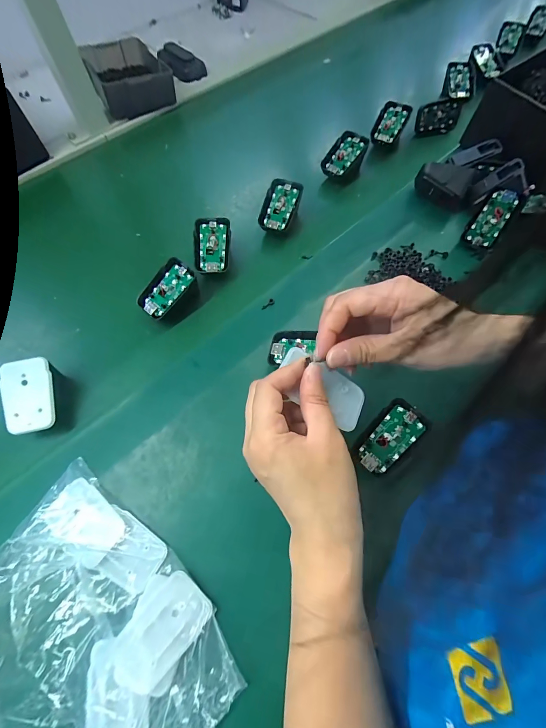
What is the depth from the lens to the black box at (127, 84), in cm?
55.5
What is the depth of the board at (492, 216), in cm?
40.1
